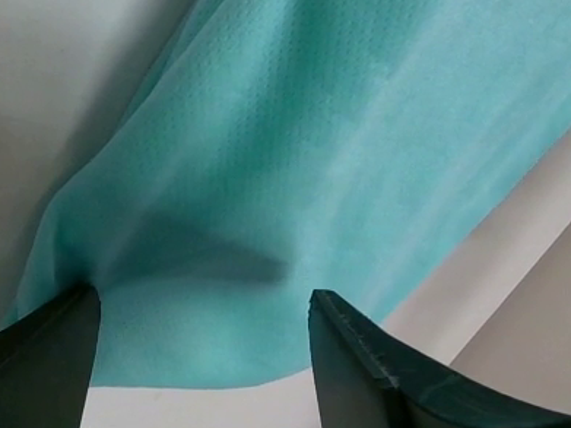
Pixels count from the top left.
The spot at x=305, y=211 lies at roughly 6.4 inches from the camera.
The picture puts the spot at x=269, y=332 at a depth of 7.6 inches.
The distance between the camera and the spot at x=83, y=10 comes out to 4.1 inches.
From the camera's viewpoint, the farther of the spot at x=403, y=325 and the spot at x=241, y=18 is the spot at x=403, y=325.
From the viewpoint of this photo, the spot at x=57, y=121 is 4.5 inches away.
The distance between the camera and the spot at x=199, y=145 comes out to 5.3 inches.
